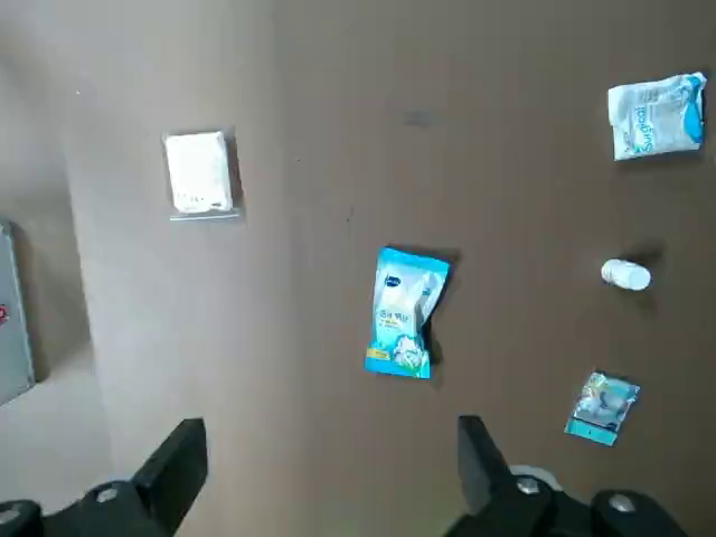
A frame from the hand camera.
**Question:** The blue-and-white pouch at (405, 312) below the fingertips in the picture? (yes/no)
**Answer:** No

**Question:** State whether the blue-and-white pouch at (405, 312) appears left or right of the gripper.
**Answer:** Right

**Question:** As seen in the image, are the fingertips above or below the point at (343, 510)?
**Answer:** Above

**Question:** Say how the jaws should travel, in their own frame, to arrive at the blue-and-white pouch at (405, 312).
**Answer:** Right: 69mm; down: 53mm; forward: 431mm

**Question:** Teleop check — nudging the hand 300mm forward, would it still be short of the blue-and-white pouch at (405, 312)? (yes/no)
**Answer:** Yes

